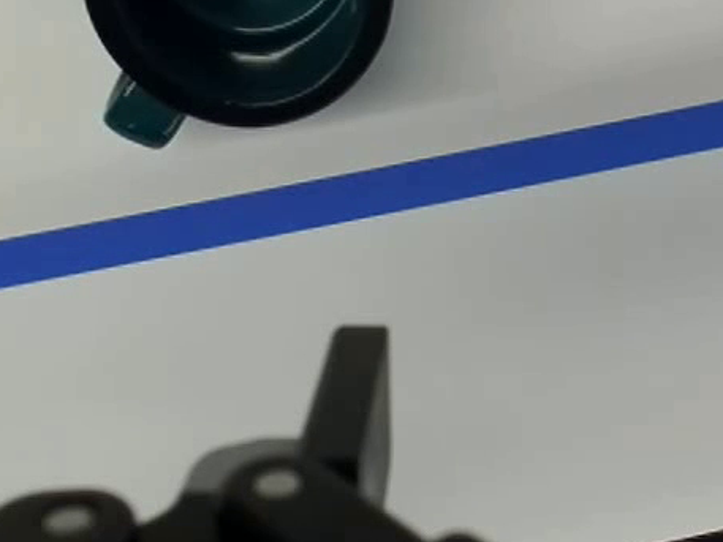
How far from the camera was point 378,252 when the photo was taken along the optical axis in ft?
1.80

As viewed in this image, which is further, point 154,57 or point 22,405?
point 22,405

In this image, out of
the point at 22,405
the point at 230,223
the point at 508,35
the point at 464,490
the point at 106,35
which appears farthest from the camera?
the point at 464,490

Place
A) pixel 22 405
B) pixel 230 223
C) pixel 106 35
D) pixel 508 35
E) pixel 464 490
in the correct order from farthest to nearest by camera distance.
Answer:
pixel 464 490
pixel 22 405
pixel 230 223
pixel 508 35
pixel 106 35

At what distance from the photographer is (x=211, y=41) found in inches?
17.91

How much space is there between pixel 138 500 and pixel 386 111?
0.798 feet

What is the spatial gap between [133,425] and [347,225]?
15.0 centimetres

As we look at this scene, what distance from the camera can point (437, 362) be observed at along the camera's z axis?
22.83 inches

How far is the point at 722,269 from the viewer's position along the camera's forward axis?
0.56 m

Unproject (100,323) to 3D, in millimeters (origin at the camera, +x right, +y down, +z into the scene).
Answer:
(-120, 24, 556)

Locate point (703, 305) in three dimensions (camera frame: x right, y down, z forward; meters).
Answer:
(0.174, 0.018, 0.575)

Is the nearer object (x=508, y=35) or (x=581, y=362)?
(x=508, y=35)

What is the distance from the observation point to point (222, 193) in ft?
1.73

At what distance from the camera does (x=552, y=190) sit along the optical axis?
1.766 ft

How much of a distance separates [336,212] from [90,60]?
0.409ft

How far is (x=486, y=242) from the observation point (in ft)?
1.80

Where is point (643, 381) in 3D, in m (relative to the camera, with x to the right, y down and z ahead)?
(0.147, 0.058, 0.594)

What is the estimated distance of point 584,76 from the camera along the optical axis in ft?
1.68

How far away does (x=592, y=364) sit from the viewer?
1.927 feet

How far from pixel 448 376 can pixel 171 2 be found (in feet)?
0.77

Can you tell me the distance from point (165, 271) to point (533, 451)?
0.21 m

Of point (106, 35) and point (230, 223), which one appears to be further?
point (230, 223)

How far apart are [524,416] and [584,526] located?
0.09 metres
